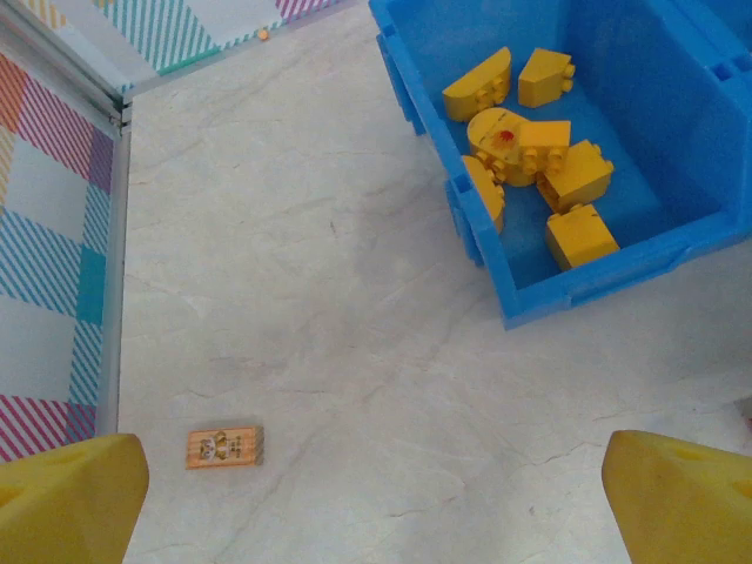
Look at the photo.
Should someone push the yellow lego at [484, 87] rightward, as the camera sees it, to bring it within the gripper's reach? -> no
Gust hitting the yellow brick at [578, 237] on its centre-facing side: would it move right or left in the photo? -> right
